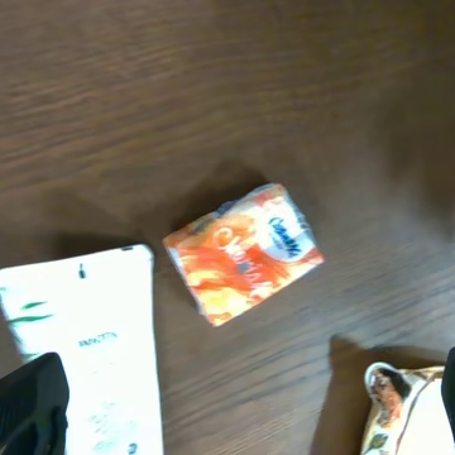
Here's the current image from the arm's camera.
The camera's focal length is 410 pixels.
If the arm must grab whichever item is horizontally nearer the right edge of the image, which does it take, the white Pantene tube or the orange Kleenex pack?
A: the white Pantene tube B: the orange Kleenex pack
-> B
From the camera's view, to catch the white Pantene tube before it topples sideways into the orange Kleenex pack, put the support on its right or left side?
A: right B: left
-> A
